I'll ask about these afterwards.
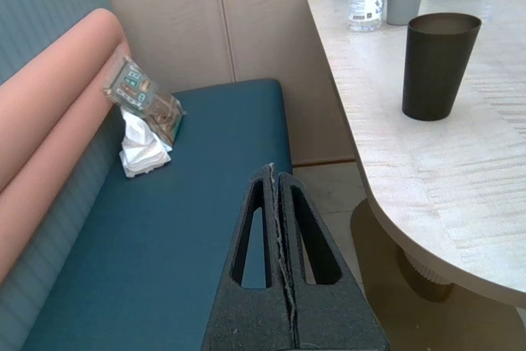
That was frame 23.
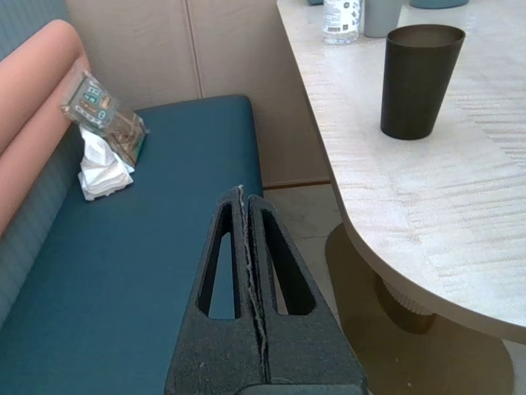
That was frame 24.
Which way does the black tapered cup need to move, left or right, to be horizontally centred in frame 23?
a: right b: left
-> b
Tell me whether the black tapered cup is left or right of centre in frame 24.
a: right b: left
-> a
